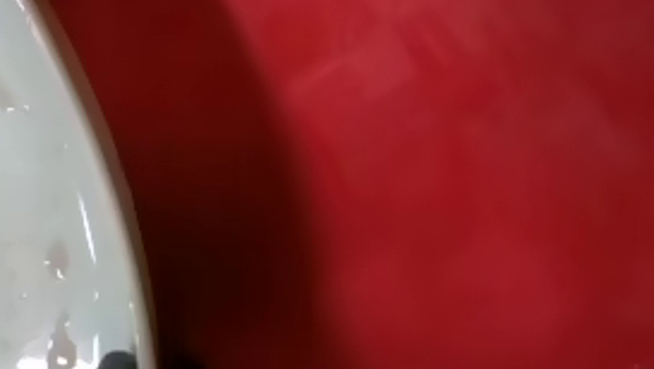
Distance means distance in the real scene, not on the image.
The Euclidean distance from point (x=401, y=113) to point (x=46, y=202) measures 1.6 inches.
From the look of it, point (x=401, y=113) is 3.5 inches from the camera.
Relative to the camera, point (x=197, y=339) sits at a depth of 3.9 inches.
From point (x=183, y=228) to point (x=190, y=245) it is 0.1 inches.
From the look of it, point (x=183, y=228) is 3.7 inches from the camera.
